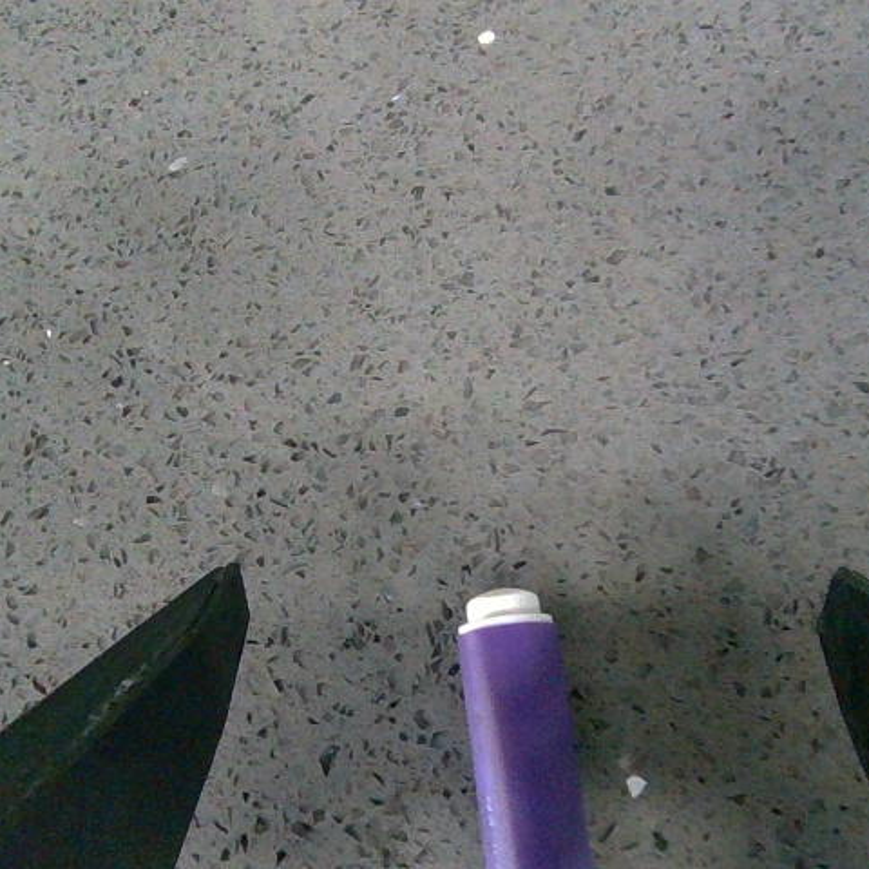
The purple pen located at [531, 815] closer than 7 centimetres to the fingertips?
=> Yep
